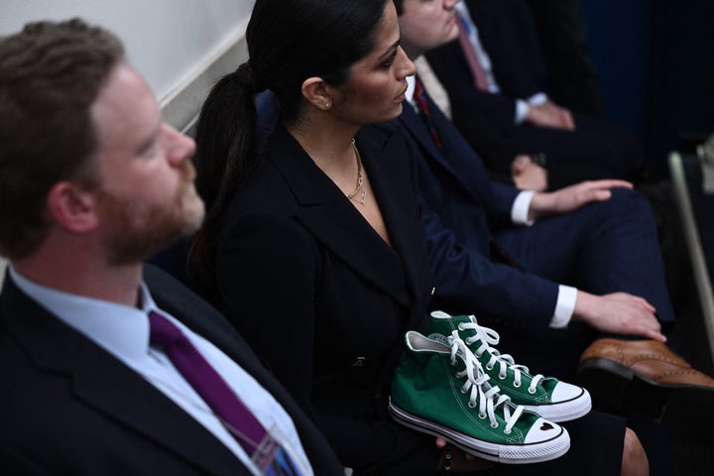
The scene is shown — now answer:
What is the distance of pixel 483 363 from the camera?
158 centimetres

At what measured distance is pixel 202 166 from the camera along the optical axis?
62.0 inches

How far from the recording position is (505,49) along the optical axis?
3.19 metres

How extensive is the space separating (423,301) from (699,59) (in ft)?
8.85

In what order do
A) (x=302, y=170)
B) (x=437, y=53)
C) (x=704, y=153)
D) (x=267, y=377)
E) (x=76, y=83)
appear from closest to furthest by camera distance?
(x=76, y=83)
(x=267, y=377)
(x=302, y=170)
(x=437, y=53)
(x=704, y=153)

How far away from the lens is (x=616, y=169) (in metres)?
3.00

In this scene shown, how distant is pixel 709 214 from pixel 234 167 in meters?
2.12

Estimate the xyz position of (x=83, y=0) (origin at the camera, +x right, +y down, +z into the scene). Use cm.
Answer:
(-48, -41, 151)

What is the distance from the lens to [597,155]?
2.98 metres

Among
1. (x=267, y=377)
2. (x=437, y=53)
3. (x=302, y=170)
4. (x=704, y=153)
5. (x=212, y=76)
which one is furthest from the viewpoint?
(x=704, y=153)

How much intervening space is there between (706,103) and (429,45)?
2214mm

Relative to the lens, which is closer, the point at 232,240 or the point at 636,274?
the point at 232,240

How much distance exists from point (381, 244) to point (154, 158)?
2.14ft

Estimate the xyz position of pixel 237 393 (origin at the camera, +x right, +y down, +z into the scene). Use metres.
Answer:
(-0.16, 0.21, 1.17)

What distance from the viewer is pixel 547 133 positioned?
2992mm

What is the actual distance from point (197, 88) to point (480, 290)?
772 millimetres

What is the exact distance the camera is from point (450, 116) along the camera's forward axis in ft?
8.88

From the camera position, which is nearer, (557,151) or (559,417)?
(559,417)

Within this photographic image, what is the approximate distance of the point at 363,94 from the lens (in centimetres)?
157

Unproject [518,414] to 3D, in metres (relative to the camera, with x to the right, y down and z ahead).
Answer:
(0.28, 0.30, 1.49)

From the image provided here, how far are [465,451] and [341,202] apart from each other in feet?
1.63

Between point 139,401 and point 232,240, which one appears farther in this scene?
point 232,240

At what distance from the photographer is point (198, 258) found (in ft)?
5.13
